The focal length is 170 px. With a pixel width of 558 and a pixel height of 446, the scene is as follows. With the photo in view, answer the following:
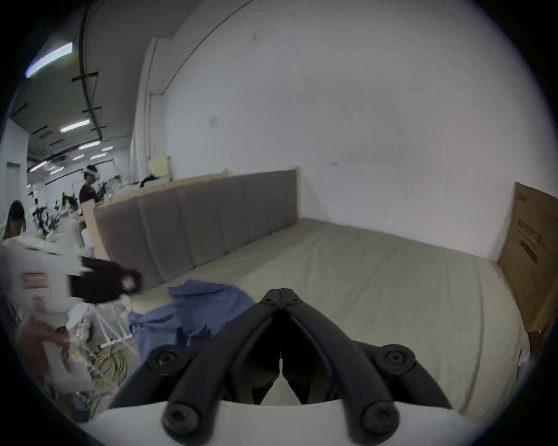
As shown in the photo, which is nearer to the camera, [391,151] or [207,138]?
[391,151]

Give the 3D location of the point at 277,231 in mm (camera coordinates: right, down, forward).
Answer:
(-9, 51, 1012)

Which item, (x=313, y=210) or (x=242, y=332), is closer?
(x=242, y=332)

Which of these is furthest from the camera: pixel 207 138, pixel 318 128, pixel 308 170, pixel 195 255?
pixel 207 138

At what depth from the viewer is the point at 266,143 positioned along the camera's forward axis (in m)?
1.250

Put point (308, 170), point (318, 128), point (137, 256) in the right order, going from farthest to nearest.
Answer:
point (308, 170), point (318, 128), point (137, 256)

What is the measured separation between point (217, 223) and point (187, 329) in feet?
1.497

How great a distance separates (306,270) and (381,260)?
1.101 feet

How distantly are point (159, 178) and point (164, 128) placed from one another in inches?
58.15

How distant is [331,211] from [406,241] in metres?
0.526

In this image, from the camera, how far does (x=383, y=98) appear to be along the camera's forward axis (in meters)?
0.618

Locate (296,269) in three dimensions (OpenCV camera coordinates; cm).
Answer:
(7.0, 17.8, 62.4)

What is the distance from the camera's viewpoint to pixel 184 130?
2.197m

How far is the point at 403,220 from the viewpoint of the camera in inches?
30.52

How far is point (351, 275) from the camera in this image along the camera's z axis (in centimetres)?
55.0

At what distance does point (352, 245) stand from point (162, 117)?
16.201ft

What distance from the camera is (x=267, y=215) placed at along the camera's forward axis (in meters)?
0.936

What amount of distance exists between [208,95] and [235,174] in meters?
1.192

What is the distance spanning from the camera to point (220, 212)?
697 mm

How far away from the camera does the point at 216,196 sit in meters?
0.671

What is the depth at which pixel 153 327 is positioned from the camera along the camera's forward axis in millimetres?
318

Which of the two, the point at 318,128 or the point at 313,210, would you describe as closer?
the point at 318,128

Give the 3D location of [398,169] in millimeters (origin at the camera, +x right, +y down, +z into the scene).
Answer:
(654, -294, 717)
